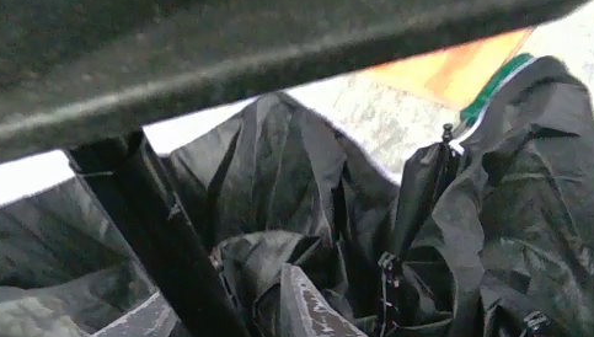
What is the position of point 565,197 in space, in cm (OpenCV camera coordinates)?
(11.8, 1.3, 24.1)

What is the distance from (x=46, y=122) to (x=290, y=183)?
22.9 cm

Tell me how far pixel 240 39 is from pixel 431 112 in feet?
1.70

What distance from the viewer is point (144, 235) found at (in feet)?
0.23

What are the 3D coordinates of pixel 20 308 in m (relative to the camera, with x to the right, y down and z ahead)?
(-0.114, 0.058, 0.208)

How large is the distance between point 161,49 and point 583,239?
0.24 metres

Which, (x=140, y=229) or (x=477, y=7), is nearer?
(x=477, y=7)

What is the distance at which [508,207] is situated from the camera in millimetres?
250

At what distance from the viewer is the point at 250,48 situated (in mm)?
42

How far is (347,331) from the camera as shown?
94mm

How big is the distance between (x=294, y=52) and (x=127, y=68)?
0.01m

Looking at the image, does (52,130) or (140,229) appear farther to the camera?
(140,229)

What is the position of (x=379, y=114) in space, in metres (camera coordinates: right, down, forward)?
(0.084, -0.054, 0.557)

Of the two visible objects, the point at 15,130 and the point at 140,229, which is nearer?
the point at 15,130

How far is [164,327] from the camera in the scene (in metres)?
0.09

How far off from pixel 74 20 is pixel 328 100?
55.4 cm

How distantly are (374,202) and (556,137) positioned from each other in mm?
89

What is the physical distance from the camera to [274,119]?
282 mm

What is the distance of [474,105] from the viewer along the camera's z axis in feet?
1.68

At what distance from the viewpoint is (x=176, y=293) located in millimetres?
81

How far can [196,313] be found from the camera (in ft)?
0.28
